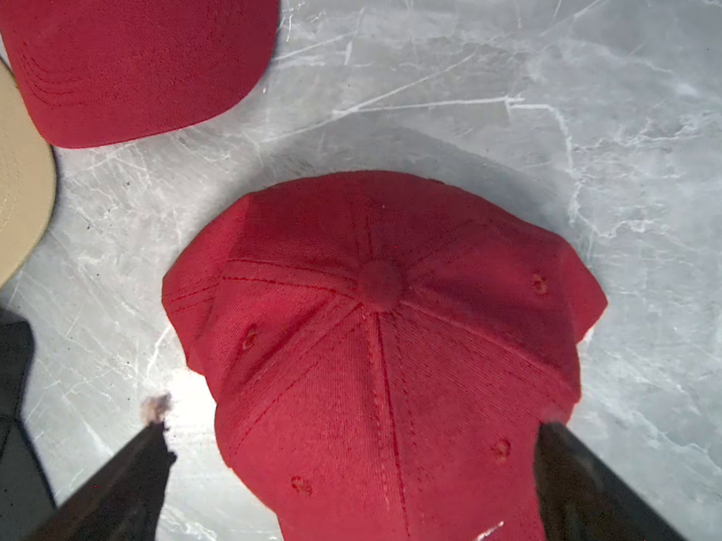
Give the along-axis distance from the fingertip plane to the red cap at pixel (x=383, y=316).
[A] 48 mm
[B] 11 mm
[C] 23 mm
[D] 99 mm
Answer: A
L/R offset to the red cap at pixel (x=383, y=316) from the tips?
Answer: 10 mm right
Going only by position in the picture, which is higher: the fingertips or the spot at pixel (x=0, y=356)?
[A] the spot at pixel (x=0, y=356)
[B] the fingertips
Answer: A
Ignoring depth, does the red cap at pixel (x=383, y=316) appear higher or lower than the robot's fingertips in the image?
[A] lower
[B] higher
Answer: B
